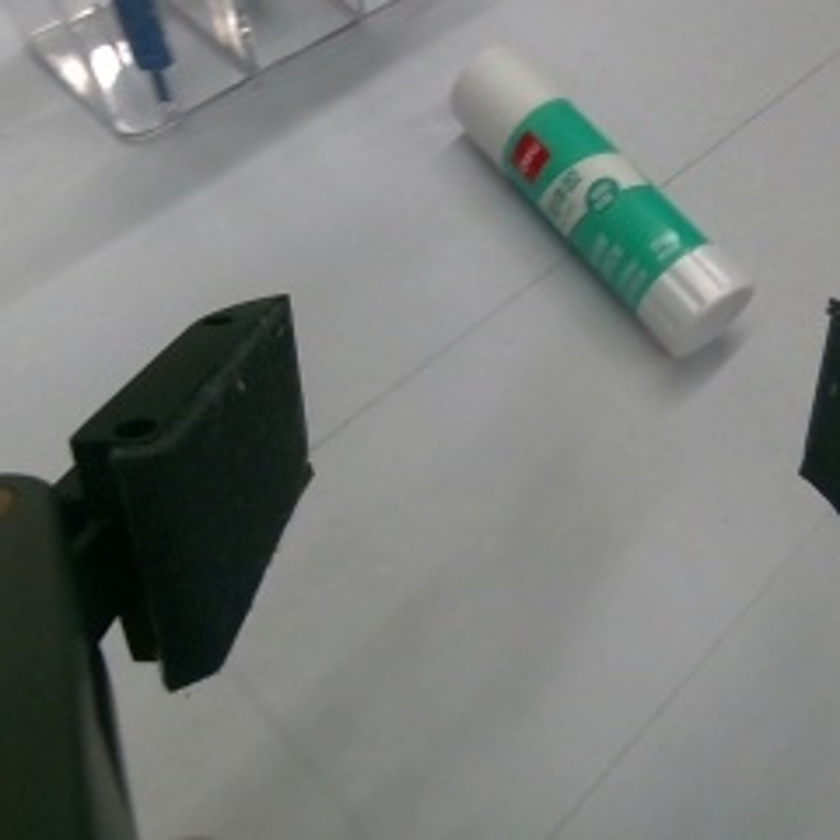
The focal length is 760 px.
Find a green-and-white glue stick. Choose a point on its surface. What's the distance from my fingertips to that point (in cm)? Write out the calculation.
Where the fingertips would meet: at (541, 387), depth ≈ 10.8 cm
Green-and-white glue stick: at (670, 274), depth ≈ 17.6 cm
Ahead = object depth - fingertip depth = 17.6 - 10.8 = 6.8 cm
Right of the fingertips ≈ 3.3 cm
Down from the fingertips ≈ -2.9 cm
Straight-line distance = sqrt(ahead^2 + right^2 + down^2) = sqrt(6.8^2 + 3.3^2 + (-2.9)^2) = 8.1 cm
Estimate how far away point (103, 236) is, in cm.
19.5
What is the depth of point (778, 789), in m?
0.148
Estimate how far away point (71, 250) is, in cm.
19.3
